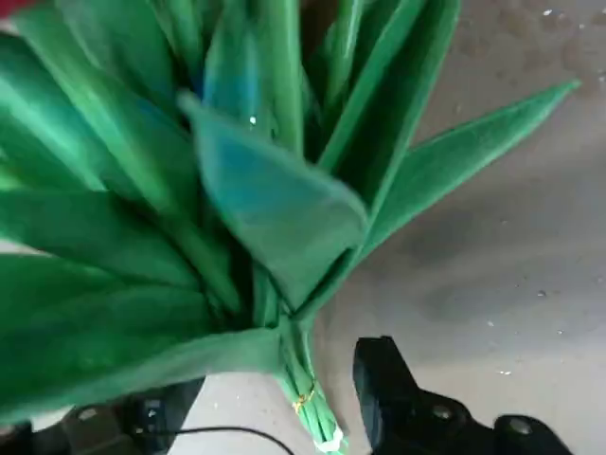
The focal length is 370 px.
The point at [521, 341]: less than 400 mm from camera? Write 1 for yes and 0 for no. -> 1
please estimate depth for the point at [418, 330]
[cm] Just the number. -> 17.8
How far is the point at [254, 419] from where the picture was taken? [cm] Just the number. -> 26.1
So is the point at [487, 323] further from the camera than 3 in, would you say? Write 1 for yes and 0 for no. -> 1
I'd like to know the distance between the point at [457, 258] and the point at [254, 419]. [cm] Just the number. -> 19.4
